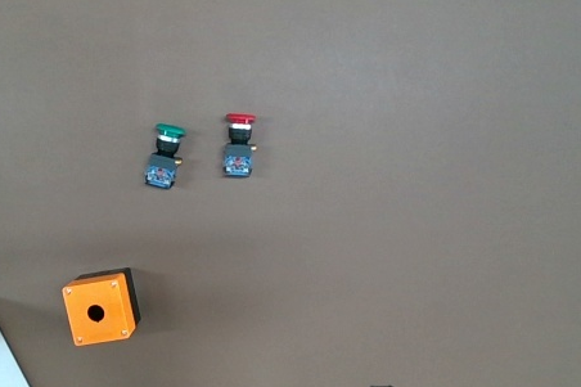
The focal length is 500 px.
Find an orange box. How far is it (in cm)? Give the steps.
Location: (100, 300)
Endpoints: (67, 314), (135, 300)
Size in the image = √((135 − 67)² + (314 − 300)²) = 69 px
True size ≈ 8.4 cm
Distance from the camera = focal length × true size / size in the image = 500 × 8.4 / 69 = 60.9 cm
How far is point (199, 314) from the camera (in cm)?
68.6
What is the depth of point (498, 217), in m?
0.661
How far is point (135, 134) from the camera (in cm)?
64.9
